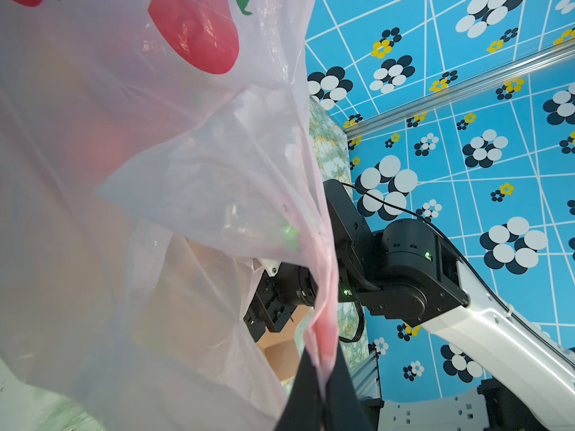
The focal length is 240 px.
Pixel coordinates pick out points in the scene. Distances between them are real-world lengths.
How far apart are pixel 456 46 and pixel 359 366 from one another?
843 mm

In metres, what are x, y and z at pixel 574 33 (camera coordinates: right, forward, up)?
(0.736, 0.488, 0.436)

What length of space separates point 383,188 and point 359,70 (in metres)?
0.37

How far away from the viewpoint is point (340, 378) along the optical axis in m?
0.07

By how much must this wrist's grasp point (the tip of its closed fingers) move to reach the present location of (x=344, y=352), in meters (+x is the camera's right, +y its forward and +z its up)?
(0.139, 0.527, -0.283)

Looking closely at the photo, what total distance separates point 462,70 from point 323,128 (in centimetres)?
43.3

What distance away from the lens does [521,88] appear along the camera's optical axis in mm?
585

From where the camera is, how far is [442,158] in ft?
2.29

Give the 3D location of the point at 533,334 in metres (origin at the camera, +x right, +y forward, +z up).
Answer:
(0.228, 0.200, -0.104)

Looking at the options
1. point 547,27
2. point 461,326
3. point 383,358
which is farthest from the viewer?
point 383,358

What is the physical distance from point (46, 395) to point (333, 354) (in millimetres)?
280

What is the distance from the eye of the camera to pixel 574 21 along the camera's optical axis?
0.46 meters

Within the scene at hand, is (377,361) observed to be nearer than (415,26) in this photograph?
No

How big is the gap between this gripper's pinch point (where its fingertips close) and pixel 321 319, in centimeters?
1.2

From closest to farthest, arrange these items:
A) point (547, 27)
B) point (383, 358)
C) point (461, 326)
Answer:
1. point (461, 326)
2. point (547, 27)
3. point (383, 358)

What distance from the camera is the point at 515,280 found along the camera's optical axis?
560mm

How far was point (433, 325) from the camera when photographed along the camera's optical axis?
0.21 meters

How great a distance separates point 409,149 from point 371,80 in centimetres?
26.0

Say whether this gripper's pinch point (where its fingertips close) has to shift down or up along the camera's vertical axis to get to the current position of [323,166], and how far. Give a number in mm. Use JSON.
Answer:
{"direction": "up", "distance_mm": 181}

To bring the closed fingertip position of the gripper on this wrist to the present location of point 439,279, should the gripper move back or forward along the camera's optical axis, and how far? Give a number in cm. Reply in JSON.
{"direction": "forward", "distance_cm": 9.2}

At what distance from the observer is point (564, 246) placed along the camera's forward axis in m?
0.51

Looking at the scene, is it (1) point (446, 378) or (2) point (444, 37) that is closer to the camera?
(2) point (444, 37)

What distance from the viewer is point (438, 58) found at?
0.58 meters

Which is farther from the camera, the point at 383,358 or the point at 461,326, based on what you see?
the point at 383,358

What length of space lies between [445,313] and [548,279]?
0.61 meters

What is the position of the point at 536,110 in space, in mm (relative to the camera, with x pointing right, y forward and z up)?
(689, 559, 272)

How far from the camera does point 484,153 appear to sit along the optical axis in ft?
2.06
